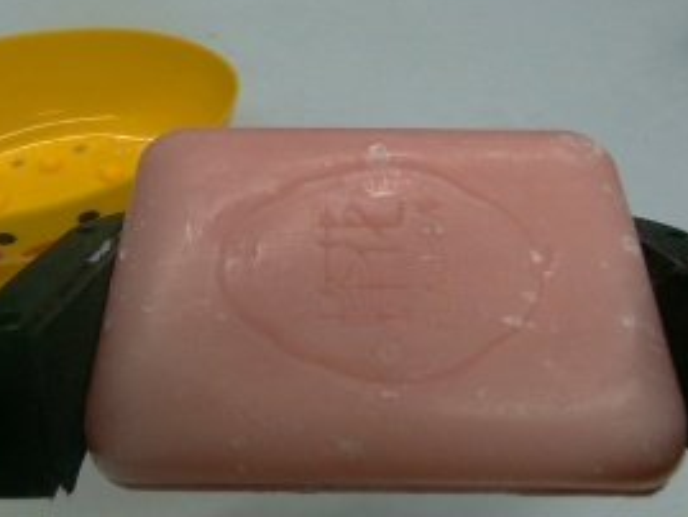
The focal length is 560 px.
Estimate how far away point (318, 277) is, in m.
0.074
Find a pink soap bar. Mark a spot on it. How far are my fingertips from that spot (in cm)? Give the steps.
Where the fingertips would meet: pixel (362, 247), depth ≈ 11.4 cm
Pink soap bar: pixel (384, 323), depth ≈ 7.1 cm
Forward = object depth - fingertip depth = 7.1 - 11.4 = -4.3 cm
Right of the fingertips ≈ -0.1 cm
Down from the fingertips ≈ 0.7 cm
Total distance = sqrt(forward^2 + right^2 + down^2) = sqrt((-4.3)^2 + (-0.1)^2 + 0.7^2) = 4.4 cm
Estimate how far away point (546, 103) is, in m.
0.267
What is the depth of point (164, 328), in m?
0.072
